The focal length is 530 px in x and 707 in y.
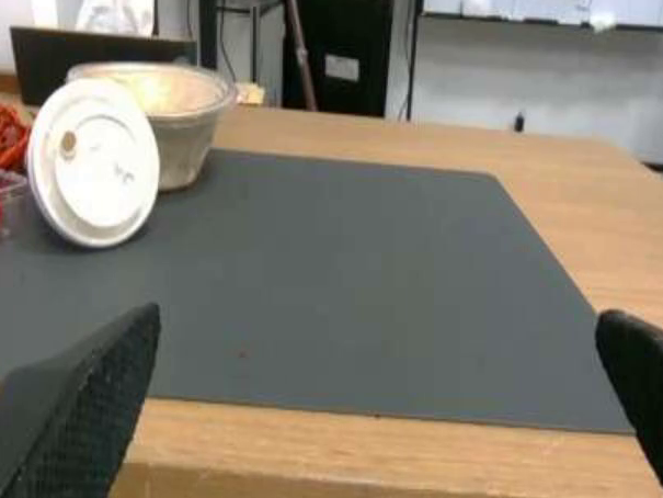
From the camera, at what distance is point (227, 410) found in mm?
248

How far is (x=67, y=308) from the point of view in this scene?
31.4cm

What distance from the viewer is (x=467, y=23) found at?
2769 millimetres

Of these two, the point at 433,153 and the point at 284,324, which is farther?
the point at 433,153

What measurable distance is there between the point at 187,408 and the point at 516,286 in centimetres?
23.6

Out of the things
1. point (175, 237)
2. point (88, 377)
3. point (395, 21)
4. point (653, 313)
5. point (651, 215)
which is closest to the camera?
point (88, 377)

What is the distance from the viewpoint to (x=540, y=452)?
23.4 cm

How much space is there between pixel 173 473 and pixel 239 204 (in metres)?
0.277

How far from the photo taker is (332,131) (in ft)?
2.409

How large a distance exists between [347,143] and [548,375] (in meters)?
0.438

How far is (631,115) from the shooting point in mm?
2896

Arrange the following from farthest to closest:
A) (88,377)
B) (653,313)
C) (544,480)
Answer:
(653,313) > (544,480) > (88,377)

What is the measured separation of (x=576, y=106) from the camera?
9.471 ft

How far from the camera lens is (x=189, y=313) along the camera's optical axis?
317mm

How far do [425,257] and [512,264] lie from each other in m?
0.065

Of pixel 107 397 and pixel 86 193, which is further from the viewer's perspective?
pixel 86 193

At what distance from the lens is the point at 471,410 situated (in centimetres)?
25.6

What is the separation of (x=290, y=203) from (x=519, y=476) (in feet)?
1.001

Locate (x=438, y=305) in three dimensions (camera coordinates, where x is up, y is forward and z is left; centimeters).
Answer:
(-2.8, 34.1, -6.9)

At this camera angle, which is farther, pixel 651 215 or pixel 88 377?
pixel 651 215

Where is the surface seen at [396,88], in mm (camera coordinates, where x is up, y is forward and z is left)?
(618, 2805, -333)

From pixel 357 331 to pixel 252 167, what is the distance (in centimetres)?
29.7

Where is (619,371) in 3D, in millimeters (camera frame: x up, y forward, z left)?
(-20, 112, -61)
